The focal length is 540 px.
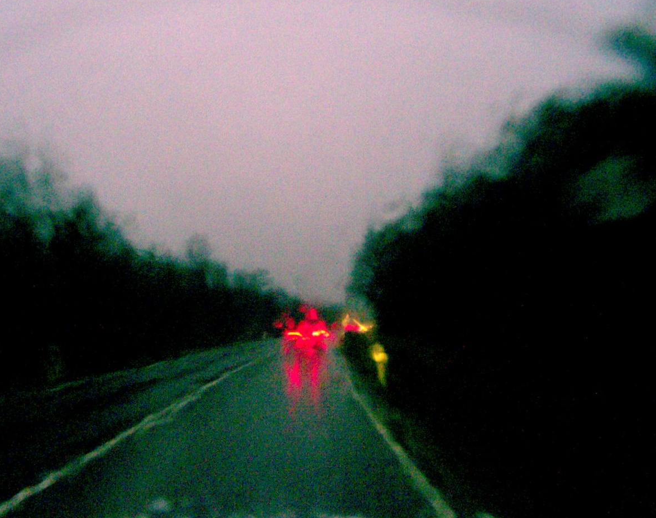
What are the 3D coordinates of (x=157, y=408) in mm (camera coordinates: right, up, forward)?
(-2977, -2568, 9054)

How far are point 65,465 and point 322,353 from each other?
80.6ft

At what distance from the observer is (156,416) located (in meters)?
8.74

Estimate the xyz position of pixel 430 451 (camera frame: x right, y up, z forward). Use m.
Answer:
(1.31, -2.41, 6.77)

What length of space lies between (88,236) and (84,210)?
1818mm

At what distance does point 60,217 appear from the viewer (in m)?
31.6

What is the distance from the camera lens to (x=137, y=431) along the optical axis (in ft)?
25.1

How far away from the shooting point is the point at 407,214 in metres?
31.4

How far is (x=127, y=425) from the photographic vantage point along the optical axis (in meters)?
7.45

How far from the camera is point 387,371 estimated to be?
48.2ft

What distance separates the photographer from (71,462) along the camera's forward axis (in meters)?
5.59

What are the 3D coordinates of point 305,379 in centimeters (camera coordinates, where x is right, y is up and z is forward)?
(-120, -656, 2927)

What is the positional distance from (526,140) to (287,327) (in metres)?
25.4

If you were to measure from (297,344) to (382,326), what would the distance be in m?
15.4

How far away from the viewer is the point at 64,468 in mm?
5411

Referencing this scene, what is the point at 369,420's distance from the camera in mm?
8689

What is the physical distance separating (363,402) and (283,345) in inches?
780

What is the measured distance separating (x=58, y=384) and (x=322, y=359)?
1712 cm
